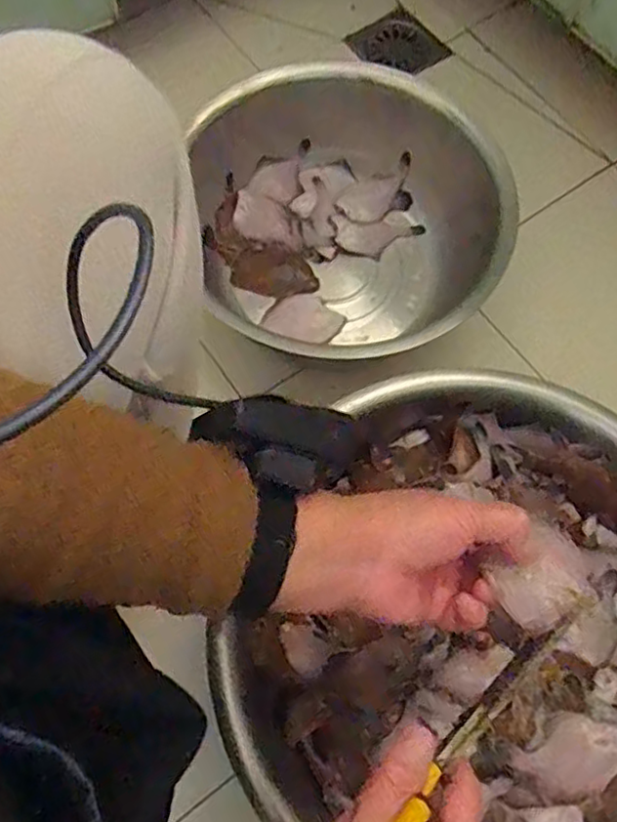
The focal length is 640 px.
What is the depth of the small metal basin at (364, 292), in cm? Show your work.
Opposite edges: (197, 207), (518, 207)
Real size ≈ 37.3 cm
Apparent size = 518 − 197 = 321 px
Distance from the camera = focal length × real size / apparent size = 640 × 37.3 / 321 = 74.4 cm
